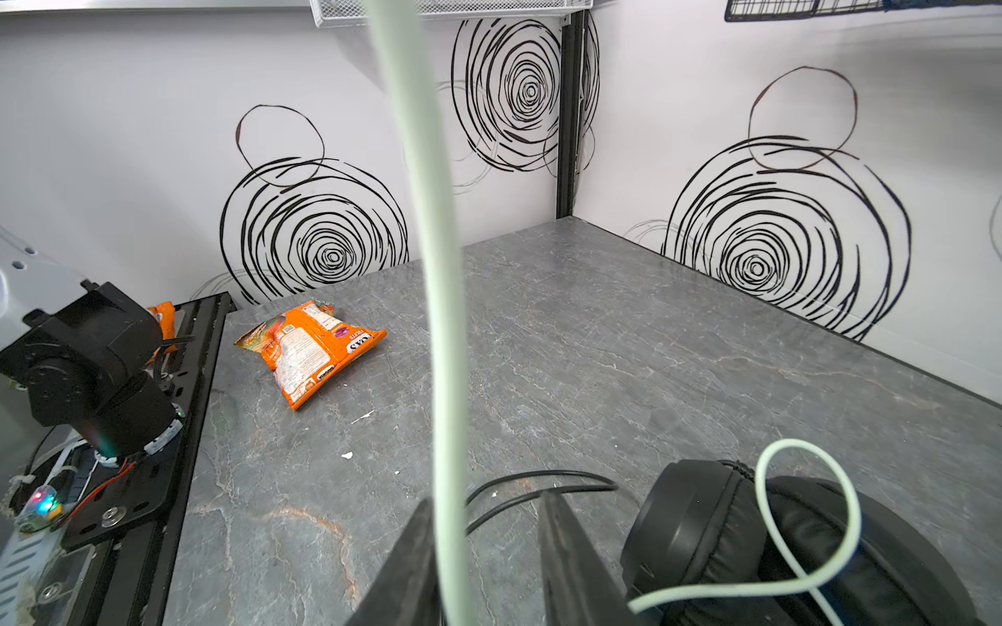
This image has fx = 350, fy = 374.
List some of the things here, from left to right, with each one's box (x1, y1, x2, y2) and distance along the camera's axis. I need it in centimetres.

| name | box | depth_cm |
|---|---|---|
| orange snack bag | [234, 300, 387, 411] | 42.1 |
| black headphones | [620, 460, 982, 626] | 18.2 |

